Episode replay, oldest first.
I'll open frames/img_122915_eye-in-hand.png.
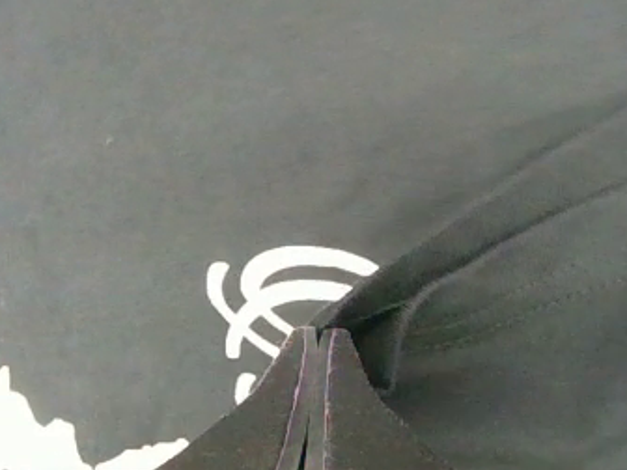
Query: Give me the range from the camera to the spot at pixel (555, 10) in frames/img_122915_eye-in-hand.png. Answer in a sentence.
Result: The estimated depth of the spot at pixel (555, 10) in frames/img_122915_eye-in-hand.png from the camera is 0.167 metres.
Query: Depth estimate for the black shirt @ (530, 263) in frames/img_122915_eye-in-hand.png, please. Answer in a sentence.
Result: The black shirt @ (530, 263) in frames/img_122915_eye-in-hand.png lies at roughly 0.164 metres from the camera.
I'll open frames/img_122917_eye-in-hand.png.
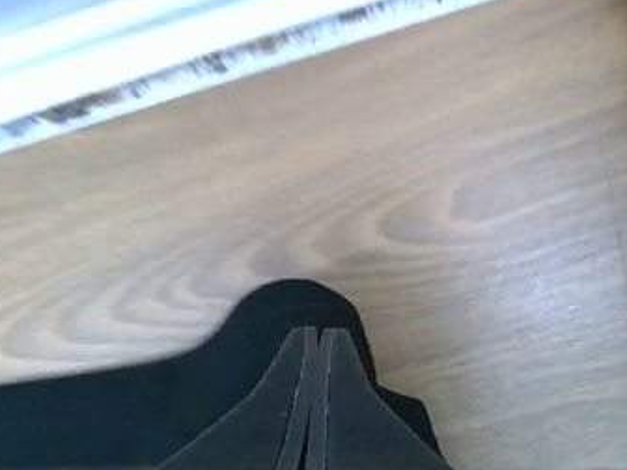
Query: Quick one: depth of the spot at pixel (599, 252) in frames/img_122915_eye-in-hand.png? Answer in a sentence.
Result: The range from the camera to the spot at pixel (599, 252) in frames/img_122915_eye-in-hand.png is 0.160 metres.
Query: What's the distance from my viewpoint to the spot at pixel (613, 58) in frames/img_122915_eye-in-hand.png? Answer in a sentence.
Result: The spot at pixel (613, 58) in frames/img_122915_eye-in-hand.png sits 0.164 metres from the camera.
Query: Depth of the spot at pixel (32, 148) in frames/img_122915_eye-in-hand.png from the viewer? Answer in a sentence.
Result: Seen from the camera, the spot at pixel (32, 148) in frames/img_122915_eye-in-hand.png lies at a depth of 0.213 metres.
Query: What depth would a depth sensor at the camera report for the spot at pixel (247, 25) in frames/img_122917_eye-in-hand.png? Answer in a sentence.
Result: The range from the camera to the spot at pixel (247, 25) in frames/img_122917_eye-in-hand.png is 0.235 metres.
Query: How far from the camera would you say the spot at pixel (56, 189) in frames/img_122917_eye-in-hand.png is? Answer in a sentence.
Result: Looking through the camera, the spot at pixel (56, 189) in frames/img_122917_eye-in-hand.png is about 0.243 metres away.
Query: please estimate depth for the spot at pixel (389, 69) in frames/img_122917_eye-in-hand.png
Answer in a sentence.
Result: The distance from the camera to the spot at pixel (389, 69) in frames/img_122917_eye-in-hand.png comes out to 0.230 metres.
